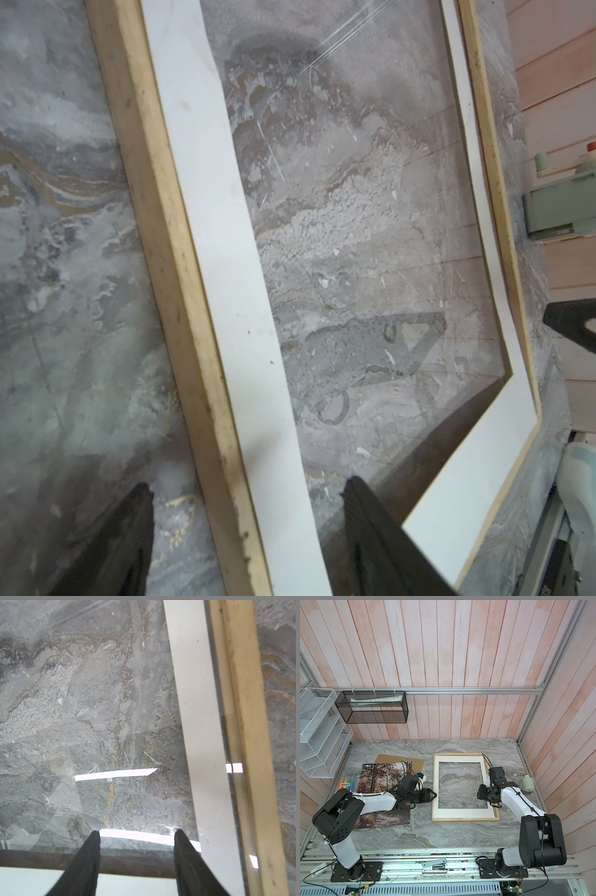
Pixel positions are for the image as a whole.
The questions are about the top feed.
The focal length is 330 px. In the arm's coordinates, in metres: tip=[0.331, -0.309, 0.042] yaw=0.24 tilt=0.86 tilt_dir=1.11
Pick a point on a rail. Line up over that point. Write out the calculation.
Rail: at (174, 258)
Spot straight below the gripper: (226, 489)
Offset right in the image: about -0.019 m
Offset up in the image: about 0.063 m
Image right, in the arm's axes = (cos(yaw), sin(yaw)) = (cos(0.24), sin(0.24)) = (0.971, 0.238)
Image up, in the arm's axes = (-sin(yaw), cos(yaw)) = (-0.238, 0.971)
Move = offset right * image right + offset up * image up = -0.019 * (0.971, 0.238) + 0.063 * (-0.238, 0.971) = (-0.033, 0.057) m
New position = tip + move = (0.331, -0.309) + (-0.033, 0.057) = (0.298, -0.252) m
Length of the move = sqrt((-0.033)^2 + 0.057^2) = 0.066 m
Lined up before the move (within 0.02 m)? 0.066 >= 0.02, so no
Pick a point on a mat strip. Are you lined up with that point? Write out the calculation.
Mat strip: at (224, 207)
Spot straight below the gripper: (226, 489)
Offset right in the image: about -0.001 m
Offset up in the image: about 0.085 m
Image right, in the arm's axes = (cos(yaw), sin(yaw)) = (cos(0.24), sin(0.24)) = (0.971, 0.238)
Image up, in the arm's axes = (-sin(yaw), cos(yaw)) = (-0.238, 0.971)
Move = offset right * image right + offset up * image up = -0.001 * (0.971, 0.238) + 0.085 * (-0.238, 0.971) = (-0.021, 0.082) m
New position = tip + move = (0.331, -0.309) + (-0.021, 0.082) = (0.310, -0.227) m
Length of the move = sqrt((-0.021)^2 + 0.082^2) = 0.085 m
Lined up (within 0.02 m)? 0.085 >= 0.02, so no
